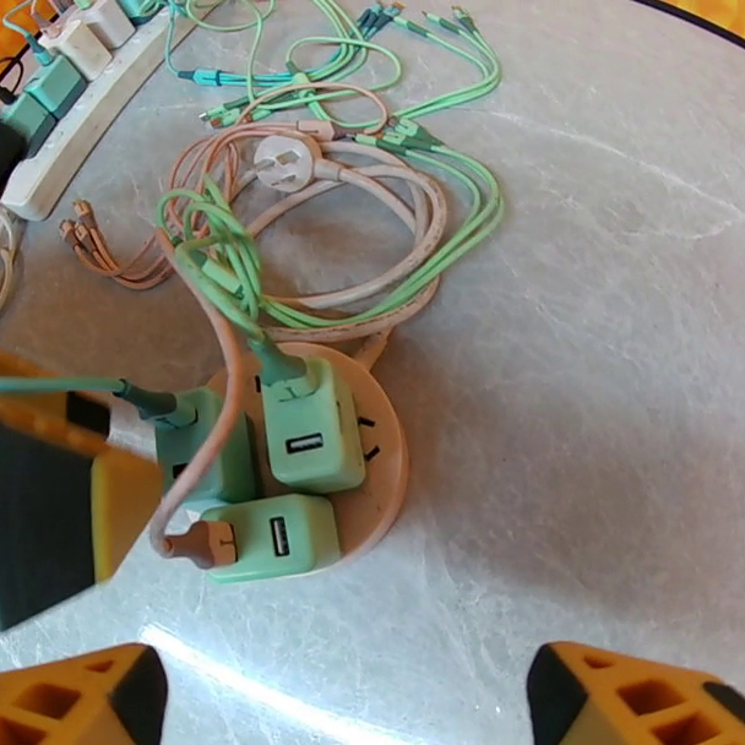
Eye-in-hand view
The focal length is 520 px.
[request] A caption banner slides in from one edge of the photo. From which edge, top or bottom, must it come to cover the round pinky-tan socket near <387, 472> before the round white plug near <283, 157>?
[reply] bottom
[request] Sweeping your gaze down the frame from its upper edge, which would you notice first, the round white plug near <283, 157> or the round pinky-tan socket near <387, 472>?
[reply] the round white plug
